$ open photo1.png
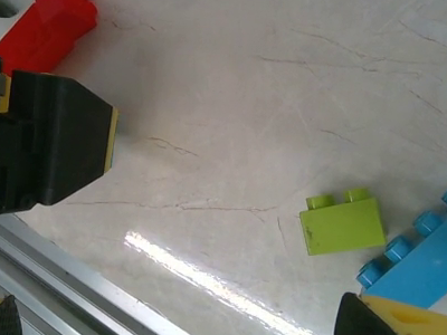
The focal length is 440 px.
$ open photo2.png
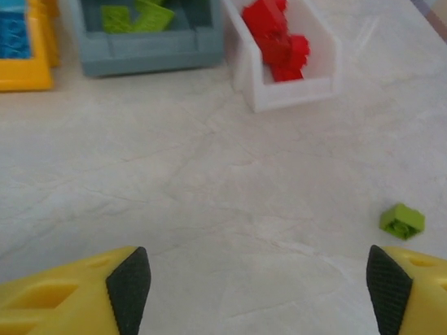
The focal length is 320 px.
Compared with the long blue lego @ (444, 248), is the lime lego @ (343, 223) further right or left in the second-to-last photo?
left
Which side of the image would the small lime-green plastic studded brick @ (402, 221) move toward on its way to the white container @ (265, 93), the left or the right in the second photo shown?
left
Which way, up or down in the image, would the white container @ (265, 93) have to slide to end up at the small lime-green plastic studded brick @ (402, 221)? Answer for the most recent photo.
down
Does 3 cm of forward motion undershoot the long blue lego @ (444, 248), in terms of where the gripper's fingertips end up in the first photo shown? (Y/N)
Y
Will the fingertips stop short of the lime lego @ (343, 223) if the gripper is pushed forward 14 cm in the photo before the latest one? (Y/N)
N
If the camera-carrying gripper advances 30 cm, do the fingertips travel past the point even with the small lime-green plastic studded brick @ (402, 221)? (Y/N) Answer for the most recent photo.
Y
